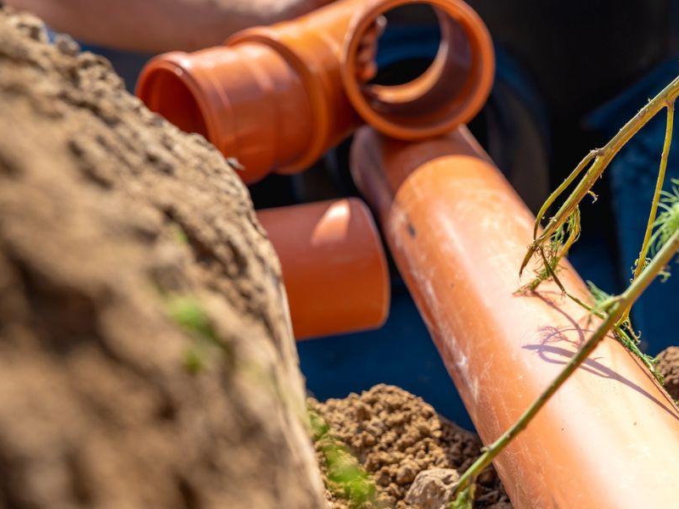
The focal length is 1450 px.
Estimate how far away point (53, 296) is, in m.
0.61
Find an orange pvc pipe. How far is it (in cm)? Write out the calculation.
Pixel: (330, 265)
Opposite edges: (304, 204), (356, 330)
Apparent span = √((356 − 304)² + (330 − 204)²) = 136 px
True span ≈ 11.5 cm
Depth = focal length × true span ÷ apparent span = 1450 × 11.5 ÷ 136 = 122.6 cm
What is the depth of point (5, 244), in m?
0.60
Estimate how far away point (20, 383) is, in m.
0.59
